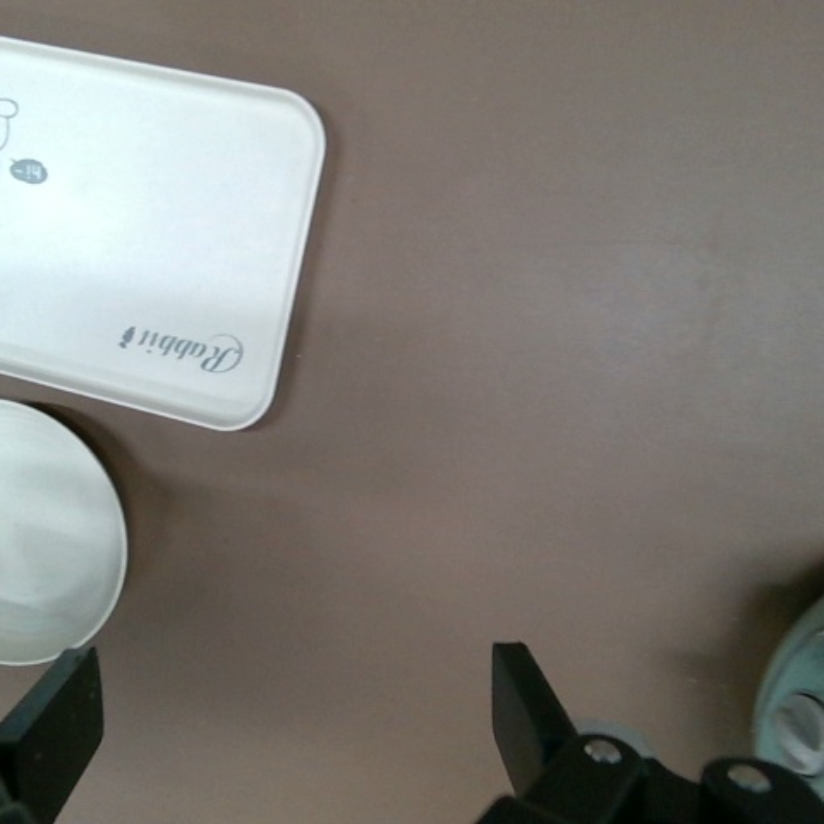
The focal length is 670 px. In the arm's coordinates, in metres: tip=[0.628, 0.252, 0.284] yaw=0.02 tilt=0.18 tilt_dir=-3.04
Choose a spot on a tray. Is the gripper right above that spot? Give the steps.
Tray: pixel (96, 224)
Spot straight below the gripper: (399, 448)
Error right in the image ≈ -0.205 m
Error up in the image ≈ 0.153 m
Image right, in the arm's axes = (cos(yaw), sin(yaw)) = (cos(0.02), sin(0.02)) = (1.000, 0.020)
Image up, in the arm's axes = (-sin(yaw), cos(yaw)) = (-0.020, 1.000)
Move = error right · image right + error up · image up = -0.205 · (1.000, 0.020) + 0.153 · (-0.020, 1.000) = (-0.208, 0.149) m
Target = tip + move = (0.628, 0.252) + (-0.208, 0.149) = (0.420, 0.401) m
Length of the move = √((-0.208)² + 0.149²) = 0.256 m
Lined up (within 0.02 m)? 0.256 ≥ 0.02, so no
